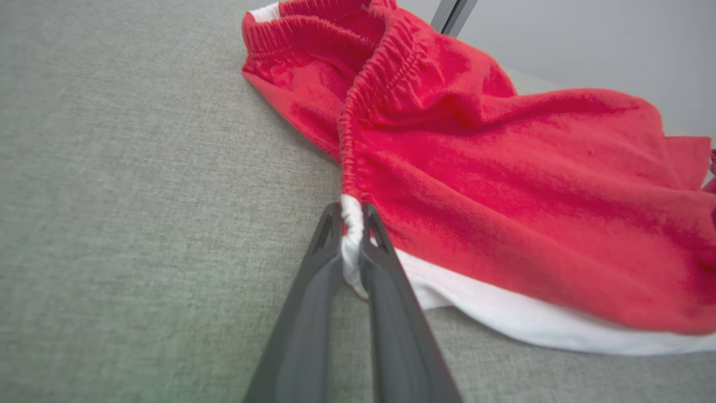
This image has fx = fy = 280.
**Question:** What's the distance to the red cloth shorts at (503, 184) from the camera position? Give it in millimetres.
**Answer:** 121

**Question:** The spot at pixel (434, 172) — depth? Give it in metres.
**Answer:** 0.122

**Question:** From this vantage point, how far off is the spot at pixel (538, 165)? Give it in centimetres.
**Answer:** 11.9

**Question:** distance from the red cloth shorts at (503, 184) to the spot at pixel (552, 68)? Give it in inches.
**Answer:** 26.4

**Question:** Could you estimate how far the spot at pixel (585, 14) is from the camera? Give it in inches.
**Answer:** 20.1

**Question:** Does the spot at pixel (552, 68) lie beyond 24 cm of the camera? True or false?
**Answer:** True

